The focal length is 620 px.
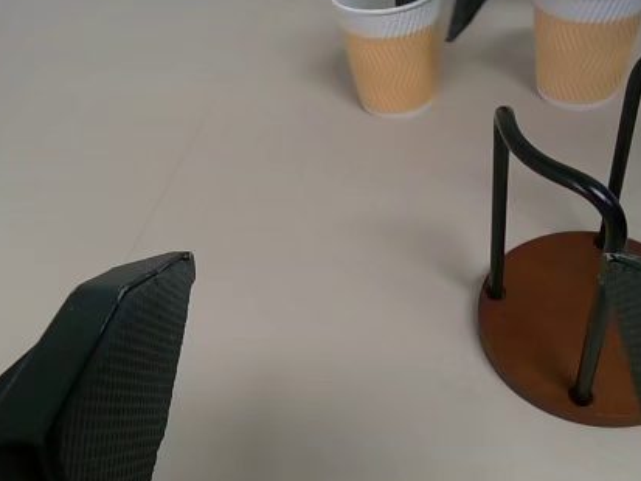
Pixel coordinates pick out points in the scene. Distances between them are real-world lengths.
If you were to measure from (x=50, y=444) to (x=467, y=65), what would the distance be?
430 millimetres

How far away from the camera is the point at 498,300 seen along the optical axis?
0.946 feet

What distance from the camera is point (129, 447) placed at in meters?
0.076

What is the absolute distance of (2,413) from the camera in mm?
62

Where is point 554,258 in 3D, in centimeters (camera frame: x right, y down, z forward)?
(11.6, 0.9, 30.0)

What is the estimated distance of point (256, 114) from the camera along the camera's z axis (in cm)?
45.1

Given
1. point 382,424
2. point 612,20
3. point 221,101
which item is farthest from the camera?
point 221,101

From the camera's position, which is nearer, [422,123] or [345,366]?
[345,366]

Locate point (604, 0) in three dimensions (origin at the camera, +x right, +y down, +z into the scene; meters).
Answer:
(0.159, -0.135, 0.334)

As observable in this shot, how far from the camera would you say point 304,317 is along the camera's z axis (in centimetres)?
31.4

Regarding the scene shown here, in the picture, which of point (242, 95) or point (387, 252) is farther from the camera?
point (242, 95)

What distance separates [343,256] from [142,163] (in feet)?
0.597

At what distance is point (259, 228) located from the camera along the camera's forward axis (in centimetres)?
36.7

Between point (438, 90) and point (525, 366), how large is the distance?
23.0cm

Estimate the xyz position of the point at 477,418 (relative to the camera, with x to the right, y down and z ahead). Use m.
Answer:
(0.067, 0.076, 0.263)

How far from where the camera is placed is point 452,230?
1.098 feet

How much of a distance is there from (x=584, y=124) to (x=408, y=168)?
114 mm

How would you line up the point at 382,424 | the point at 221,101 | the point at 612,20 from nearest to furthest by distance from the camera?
the point at 382,424
the point at 612,20
the point at 221,101

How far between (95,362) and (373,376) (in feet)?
0.749

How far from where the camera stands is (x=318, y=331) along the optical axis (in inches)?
12.07

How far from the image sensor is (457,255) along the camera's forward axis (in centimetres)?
32.2

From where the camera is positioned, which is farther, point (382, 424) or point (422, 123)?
point (422, 123)

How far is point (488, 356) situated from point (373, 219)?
111 mm
